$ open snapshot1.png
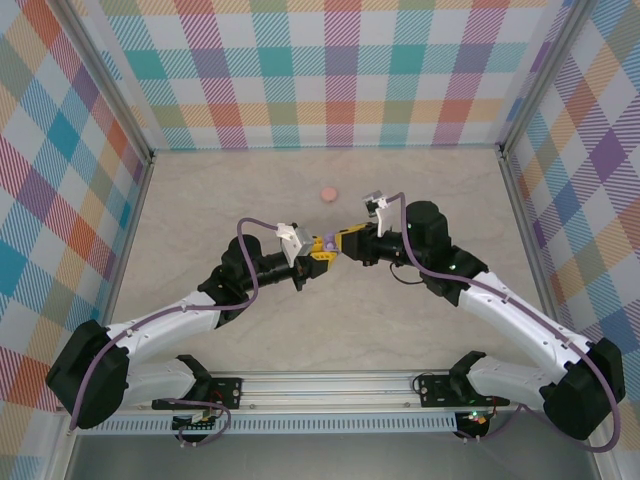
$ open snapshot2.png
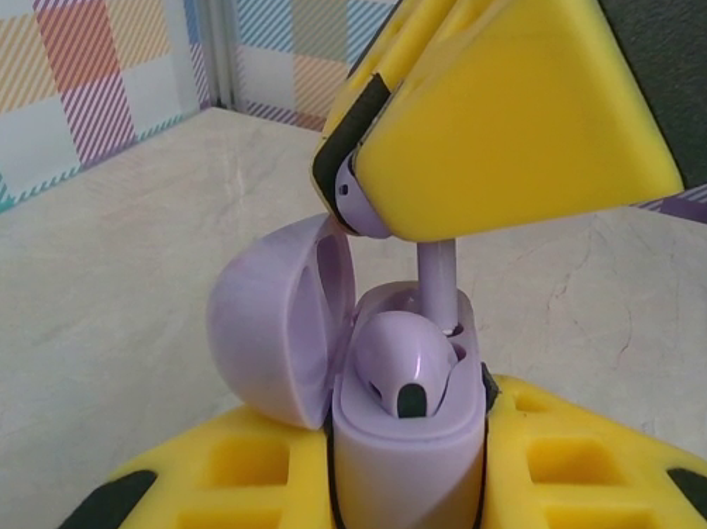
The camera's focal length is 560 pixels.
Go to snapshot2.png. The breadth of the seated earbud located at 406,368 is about 1.4 centimetres.
